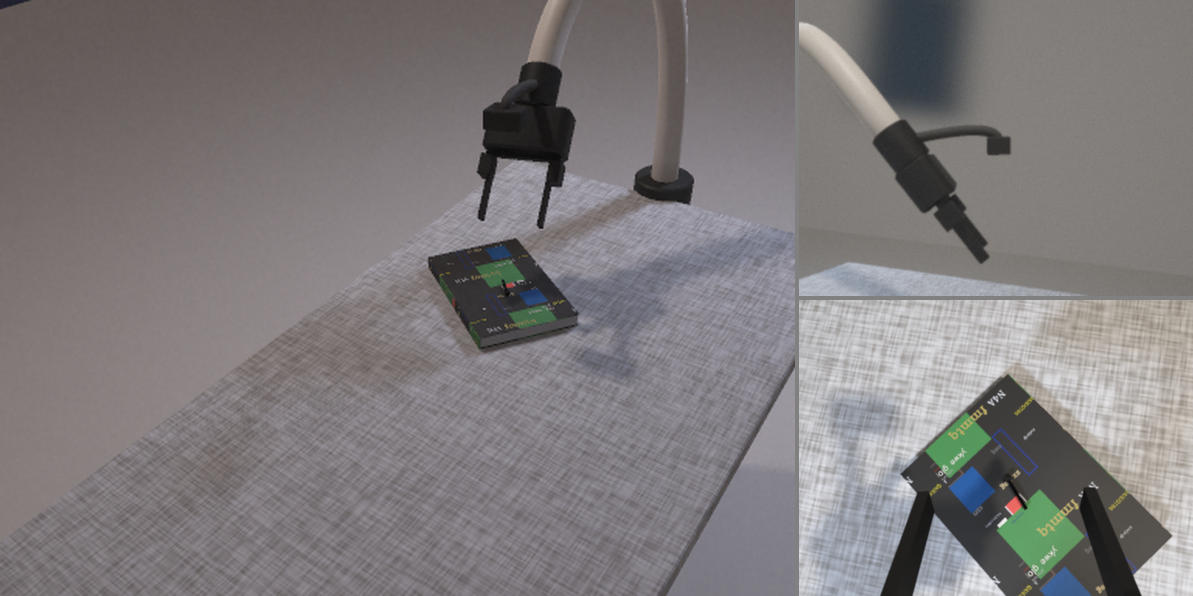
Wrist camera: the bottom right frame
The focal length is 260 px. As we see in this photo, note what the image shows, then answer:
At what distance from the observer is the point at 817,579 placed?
0.244 metres

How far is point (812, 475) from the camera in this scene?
0.259 metres

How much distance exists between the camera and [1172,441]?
0.233 metres

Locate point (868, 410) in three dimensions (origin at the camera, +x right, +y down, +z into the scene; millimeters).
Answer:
(-129, -37, 264)

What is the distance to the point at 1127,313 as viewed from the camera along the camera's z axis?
25.5 centimetres

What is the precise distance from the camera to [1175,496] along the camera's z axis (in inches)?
8.89

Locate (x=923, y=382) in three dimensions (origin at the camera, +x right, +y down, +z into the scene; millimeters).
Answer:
(-73, -66, 263)

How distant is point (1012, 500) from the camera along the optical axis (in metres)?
0.221

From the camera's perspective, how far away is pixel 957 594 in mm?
230

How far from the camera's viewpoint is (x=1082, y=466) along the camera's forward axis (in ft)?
0.721

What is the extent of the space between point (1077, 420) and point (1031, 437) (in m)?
0.051

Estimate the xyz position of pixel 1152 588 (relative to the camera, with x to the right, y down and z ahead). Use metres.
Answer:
(0.135, 0.121, 0.217)

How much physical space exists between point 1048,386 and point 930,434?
0.407ft

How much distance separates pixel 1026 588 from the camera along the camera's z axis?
8.24 inches
